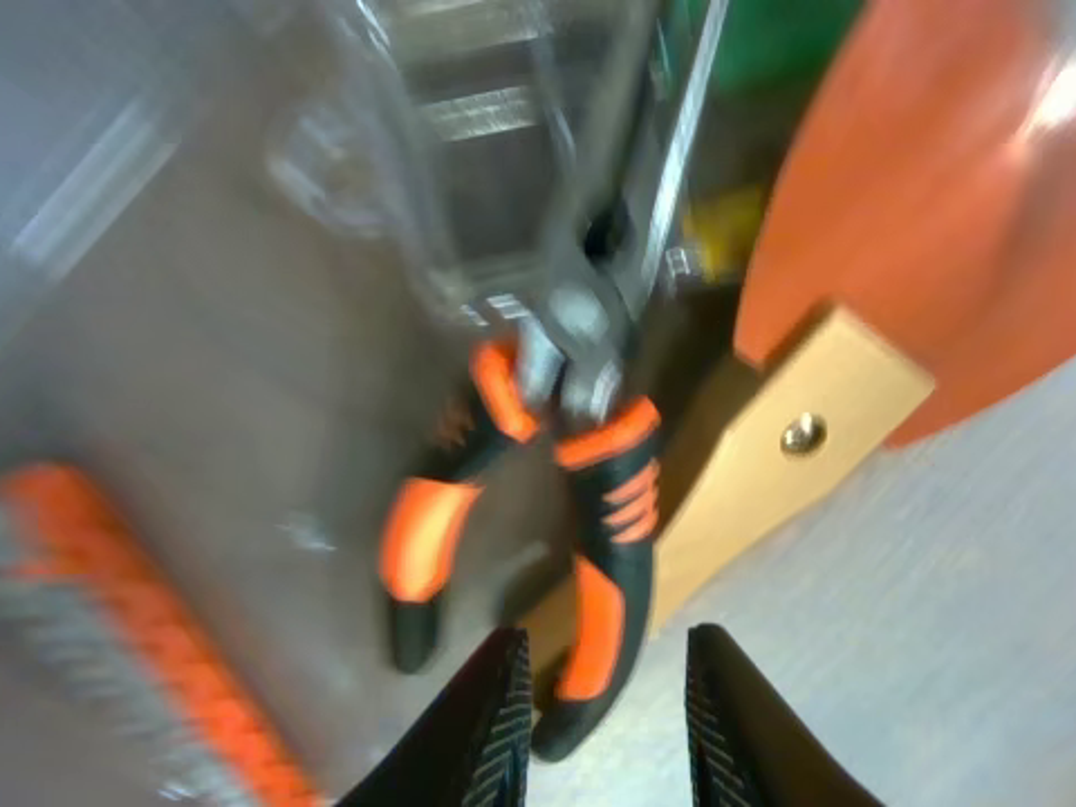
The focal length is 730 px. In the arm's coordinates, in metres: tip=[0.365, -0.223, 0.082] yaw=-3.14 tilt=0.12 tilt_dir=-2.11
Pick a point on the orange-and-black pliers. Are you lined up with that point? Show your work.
Orange-and-black pliers: pixel (608, 456)
Spot straight below the gripper: (594, 504)
Offset right in the picture ≈ 0.003 m
Offset up in the picture ≈ 0.010 m
Picture right, in the arm's axes = (cos(yaw), sin(yaw)) = (cos(-3.14), sin(-3.14)) = (-1.000, -0.002)
Picture up, in the arm's axes = (-sin(yaw), cos(yaw)) = (0.002, -1.000)
Move = offset right * picture right + offset up * picture up = 0.003 * (-1.000, -0.002) + 0.010 * (0.002, -1.000) = (-0.003, -0.010) m
Goal = tip + move = (0.365, -0.223) + (-0.003, -0.010) = (0.362, -0.233) m
Distance to move = sqrt((-0.003)^2 + (-0.010)^2) = 0.010 m
Lined up (within 0.02 m)? 0.010 < 0.02, so yes
